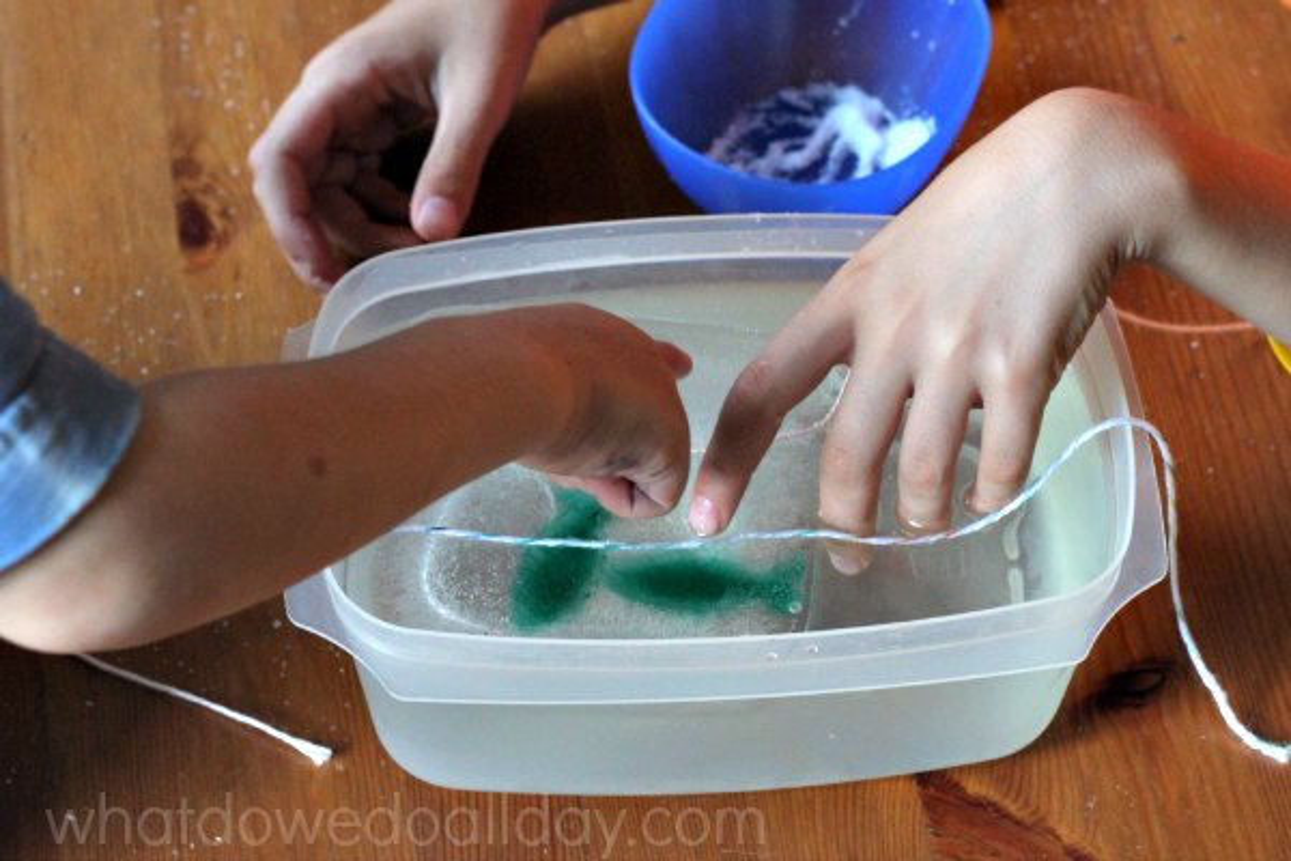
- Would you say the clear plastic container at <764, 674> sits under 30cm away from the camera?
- no
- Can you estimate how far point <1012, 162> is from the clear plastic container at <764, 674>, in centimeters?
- 14.8cm
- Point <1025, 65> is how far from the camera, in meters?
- 0.635m
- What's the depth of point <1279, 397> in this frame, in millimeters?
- 574mm
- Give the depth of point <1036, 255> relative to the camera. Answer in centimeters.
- 50.3cm
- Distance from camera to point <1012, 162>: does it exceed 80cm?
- no
